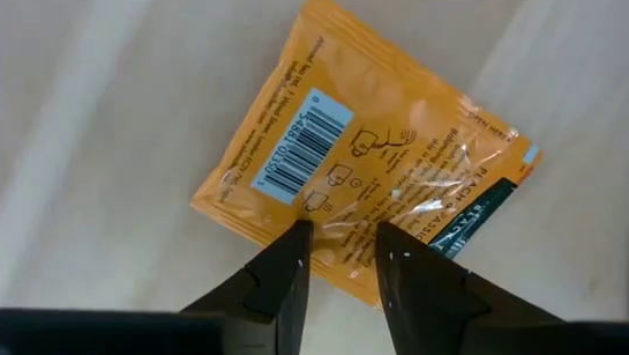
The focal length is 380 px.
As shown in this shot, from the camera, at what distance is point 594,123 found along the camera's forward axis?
0.323 ft

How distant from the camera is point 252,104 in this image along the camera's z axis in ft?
0.288

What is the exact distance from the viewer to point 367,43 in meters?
0.082

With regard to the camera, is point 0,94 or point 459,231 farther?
point 459,231

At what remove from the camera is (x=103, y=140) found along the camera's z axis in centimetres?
8.6

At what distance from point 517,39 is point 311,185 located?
0.061m

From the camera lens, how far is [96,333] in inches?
1.32

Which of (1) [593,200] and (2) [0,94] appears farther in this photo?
(1) [593,200]

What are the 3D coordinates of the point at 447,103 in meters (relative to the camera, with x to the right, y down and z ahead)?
(0.031, -0.018, 0.089)

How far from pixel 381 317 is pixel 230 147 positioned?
0.066 meters

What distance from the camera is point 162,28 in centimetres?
8.1

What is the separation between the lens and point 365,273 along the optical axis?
103 millimetres

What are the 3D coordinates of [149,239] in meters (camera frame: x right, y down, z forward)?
(-0.043, 0.016, 0.095)

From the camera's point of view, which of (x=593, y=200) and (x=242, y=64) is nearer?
(x=242, y=64)

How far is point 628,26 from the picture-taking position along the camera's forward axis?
0.301 ft

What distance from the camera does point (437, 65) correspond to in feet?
0.295

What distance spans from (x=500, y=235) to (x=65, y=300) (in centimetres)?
12.0

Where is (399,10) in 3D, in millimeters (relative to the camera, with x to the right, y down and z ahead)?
(19, -38, 85)

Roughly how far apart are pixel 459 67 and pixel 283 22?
43mm

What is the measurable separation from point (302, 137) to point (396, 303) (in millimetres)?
44

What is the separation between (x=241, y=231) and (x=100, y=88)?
47 millimetres
